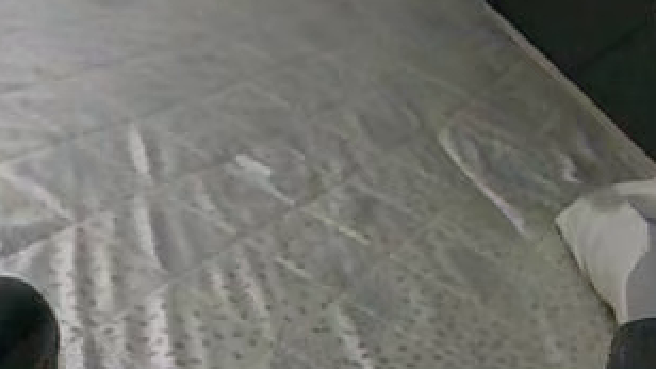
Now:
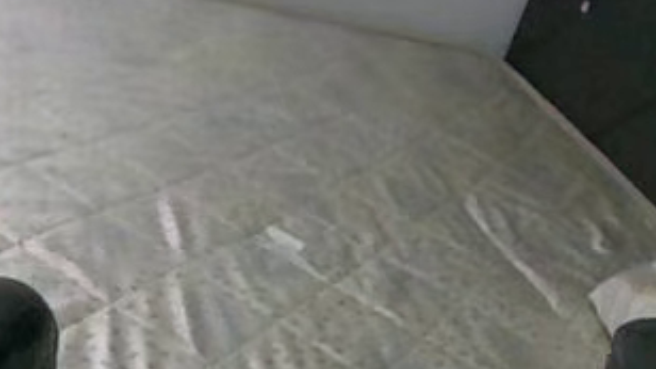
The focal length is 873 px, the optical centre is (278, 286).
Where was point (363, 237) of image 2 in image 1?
[332, 166]
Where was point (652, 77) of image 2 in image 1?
[628, 11]
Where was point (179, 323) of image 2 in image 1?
[144, 240]
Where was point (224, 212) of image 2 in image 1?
[194, 141]
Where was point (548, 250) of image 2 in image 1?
[518, 178]
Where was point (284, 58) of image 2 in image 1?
[261, 0]
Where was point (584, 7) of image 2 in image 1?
out of view
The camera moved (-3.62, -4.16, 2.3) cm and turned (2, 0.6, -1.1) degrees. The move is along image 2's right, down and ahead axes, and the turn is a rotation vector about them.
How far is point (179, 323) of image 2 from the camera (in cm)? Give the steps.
In image 1: (144, 240)
Lens distortion: small
Corrected for the turn = (144, 240) rotated by (-2, -0.6, 1.1) degrees = (135, 268)
Parallax in y = 268 - 323 = -55 px
Pixels from centre = 268 - 286 = -18 px
Depth = (focal length * move down - pixels from centre * move ahead) / parallax = (873 * (-4.16) - (-18) * 2.3) / (-55) = (-3631.68 - (-41.4)) / (-55) = -3590.28 / (-55) = 65.3 cm
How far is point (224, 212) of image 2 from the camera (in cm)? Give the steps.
In image 1: (194, 141)
Lens distortion: small
Corrected for the turn = (194, 141) rotated by (-2, -0.6, 1.1) degrees = (188, 170)
Parallax in y = 170 - 212 = -42 px
Pixels from centre = 170 - 286 = -116 px
Depth = (focal length * move down - pixels from centre * move ahead) / parallax = (873 * (-4.16) - (-116) * 2.3) / (-42) = (-3631.68 - (-266.8)) / (-42) = -3364.88 / (-42) = 80.1 cm
